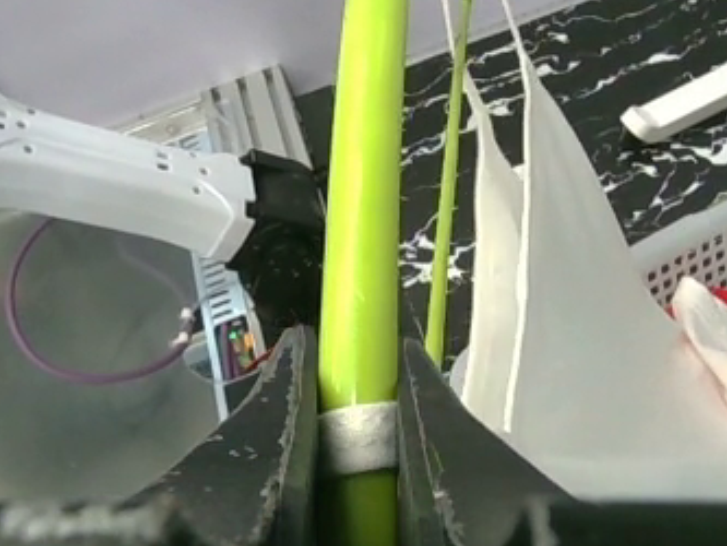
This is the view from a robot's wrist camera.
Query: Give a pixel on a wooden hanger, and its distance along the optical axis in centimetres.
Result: The camera can't see the wooden hanger from here.
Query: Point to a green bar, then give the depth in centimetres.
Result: [380, 99], 13.5 centimeters
